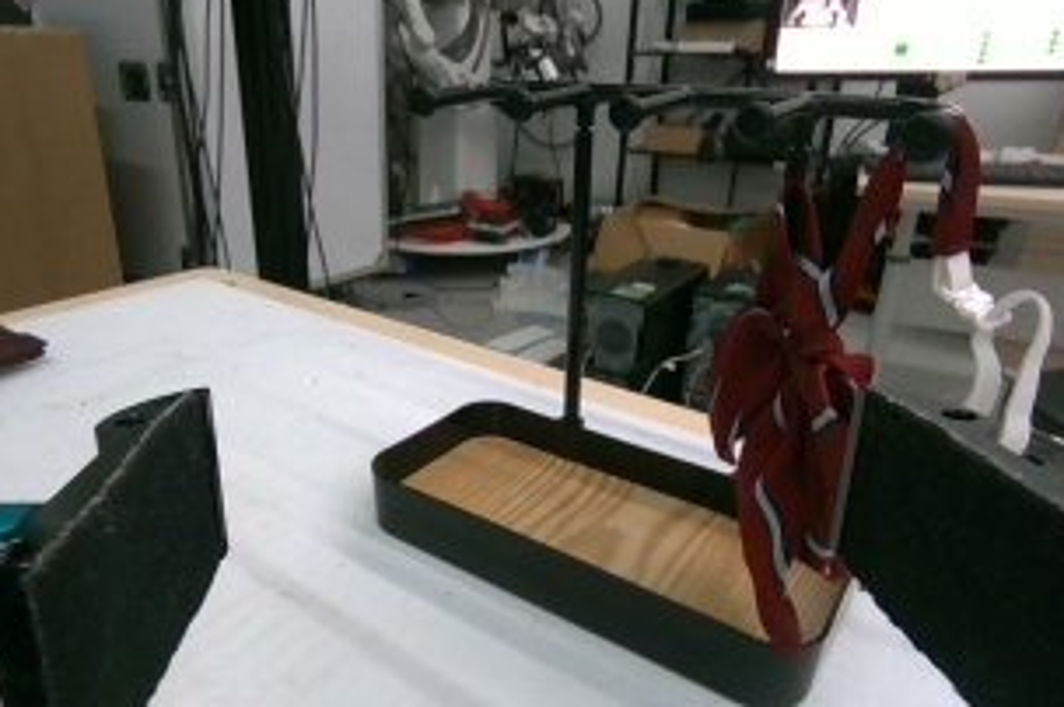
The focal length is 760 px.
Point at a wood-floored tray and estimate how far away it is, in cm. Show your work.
Pixel: (582, 512)
Opposite edges: (413, 435), (826, 634)
Size in the image = sqrt((826 - 413)^2 + (634 - 435)^2) = 458 px
Physical size ≈ 19.8 cm
Distance from the camera = focal length * physical size / size in the image = 760 * 19.8 / 458 = 32.9 cm
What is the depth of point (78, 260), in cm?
193.2
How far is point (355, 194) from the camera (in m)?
2.564
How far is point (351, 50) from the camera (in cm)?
237.4
